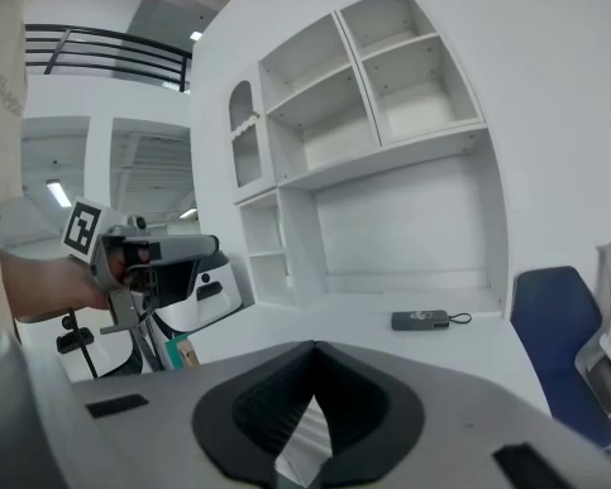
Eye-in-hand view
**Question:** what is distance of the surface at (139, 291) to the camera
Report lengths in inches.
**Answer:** Roughly 7.2in.

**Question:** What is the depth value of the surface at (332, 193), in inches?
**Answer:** The camera is 34.0in from the surface at (332, 193).

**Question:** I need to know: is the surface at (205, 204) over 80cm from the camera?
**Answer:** yes

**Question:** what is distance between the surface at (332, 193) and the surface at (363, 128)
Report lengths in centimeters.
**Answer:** Roughly 32.3cm in a straight line.

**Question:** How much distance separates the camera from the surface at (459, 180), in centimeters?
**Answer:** About 54.4cm.

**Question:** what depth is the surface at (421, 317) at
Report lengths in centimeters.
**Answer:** 45.8cm, roughly.

